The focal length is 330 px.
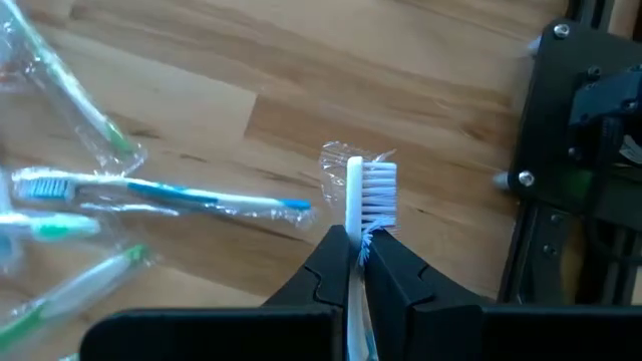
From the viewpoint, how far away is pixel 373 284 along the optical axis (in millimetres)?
81

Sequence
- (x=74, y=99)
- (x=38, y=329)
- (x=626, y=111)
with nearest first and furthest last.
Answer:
1. (x=626, y=111)
2. (x=38, y=329)
3. (x=74, y=99)

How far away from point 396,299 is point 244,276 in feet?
0.575

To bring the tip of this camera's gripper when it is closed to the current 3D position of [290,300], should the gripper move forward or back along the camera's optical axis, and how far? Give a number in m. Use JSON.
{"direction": "back", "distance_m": 0.050}

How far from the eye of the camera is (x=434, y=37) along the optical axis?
9.58 inches

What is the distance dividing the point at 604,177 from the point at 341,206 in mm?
168

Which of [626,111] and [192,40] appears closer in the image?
[626,111]

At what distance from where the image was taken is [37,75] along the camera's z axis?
0.730 feet

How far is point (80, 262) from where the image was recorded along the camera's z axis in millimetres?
211

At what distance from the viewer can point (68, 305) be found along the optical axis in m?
0.203

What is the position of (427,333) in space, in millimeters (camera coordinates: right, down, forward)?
(16, 24, 51)

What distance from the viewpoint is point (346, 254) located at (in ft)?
0.266

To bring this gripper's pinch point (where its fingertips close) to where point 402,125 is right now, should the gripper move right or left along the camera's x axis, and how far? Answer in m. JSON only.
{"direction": "right", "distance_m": 0.043}

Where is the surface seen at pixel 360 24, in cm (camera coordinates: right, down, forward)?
(2.4, -11.5, 24.1)

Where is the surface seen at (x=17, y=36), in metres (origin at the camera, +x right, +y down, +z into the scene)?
(-0.214, -0.098, 0.222)

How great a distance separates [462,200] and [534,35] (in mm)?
141

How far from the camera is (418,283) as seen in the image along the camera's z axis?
6.5 centimetres

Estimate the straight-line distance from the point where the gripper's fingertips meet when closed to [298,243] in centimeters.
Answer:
12.1

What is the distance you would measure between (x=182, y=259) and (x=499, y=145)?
238 millimetres

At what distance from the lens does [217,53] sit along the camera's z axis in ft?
0.765

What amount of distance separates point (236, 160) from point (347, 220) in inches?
5.73

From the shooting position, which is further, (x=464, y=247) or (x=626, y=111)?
(x=464, y=247)

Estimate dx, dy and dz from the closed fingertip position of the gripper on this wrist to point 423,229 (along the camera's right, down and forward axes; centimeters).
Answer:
(5.7, 1.7, 12.0)

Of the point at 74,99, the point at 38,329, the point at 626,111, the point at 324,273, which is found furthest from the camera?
the point at 74,99

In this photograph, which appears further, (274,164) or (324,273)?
(274,164)

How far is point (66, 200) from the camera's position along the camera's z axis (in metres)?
0.214

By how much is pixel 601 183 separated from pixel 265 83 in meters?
0.233
